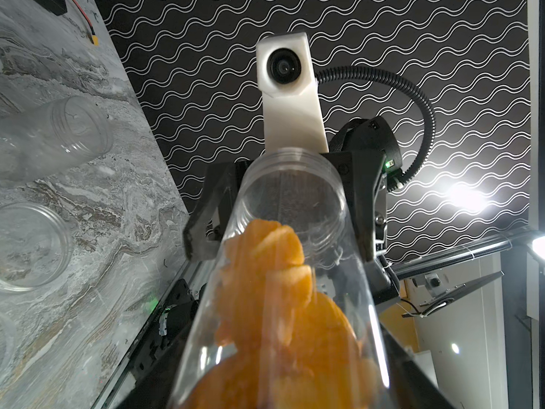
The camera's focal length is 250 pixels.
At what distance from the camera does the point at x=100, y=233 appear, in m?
That's 0.405 m.
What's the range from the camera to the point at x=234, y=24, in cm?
Approximately 57.9 cm.
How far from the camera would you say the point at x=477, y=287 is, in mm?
598 mm from the camera.
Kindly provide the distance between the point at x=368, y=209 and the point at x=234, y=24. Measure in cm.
About 60.9 cm.
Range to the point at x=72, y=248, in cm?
The camera is 35.5 cm from the point at x=72, y=248.
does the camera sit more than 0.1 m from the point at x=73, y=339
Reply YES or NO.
YES
